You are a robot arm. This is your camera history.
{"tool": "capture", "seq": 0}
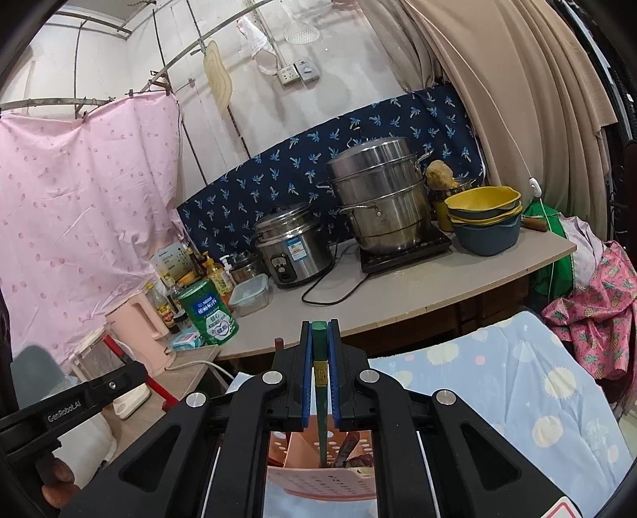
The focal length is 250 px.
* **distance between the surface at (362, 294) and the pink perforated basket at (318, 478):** 20.6 inches
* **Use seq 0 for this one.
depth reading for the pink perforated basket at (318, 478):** 6.9 inches
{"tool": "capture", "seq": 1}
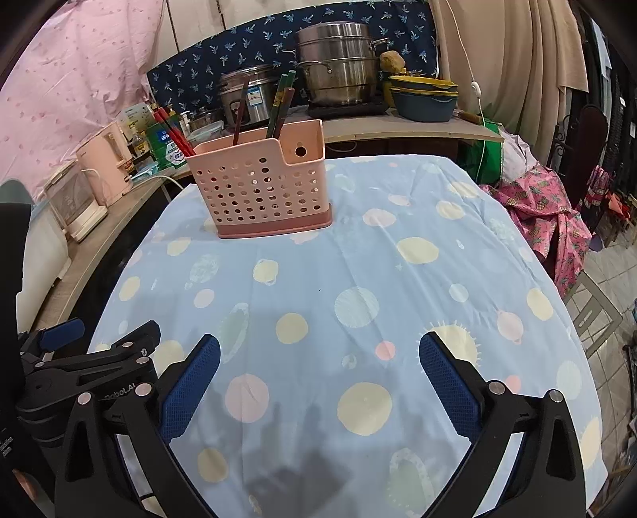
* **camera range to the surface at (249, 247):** 13.6 inches
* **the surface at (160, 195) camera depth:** 25.6 inches
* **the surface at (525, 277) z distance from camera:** 9.4 inches
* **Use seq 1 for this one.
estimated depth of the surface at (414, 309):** 9.5 inches
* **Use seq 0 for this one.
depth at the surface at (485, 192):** 24.7 inches
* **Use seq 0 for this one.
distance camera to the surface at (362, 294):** 26.3 inches
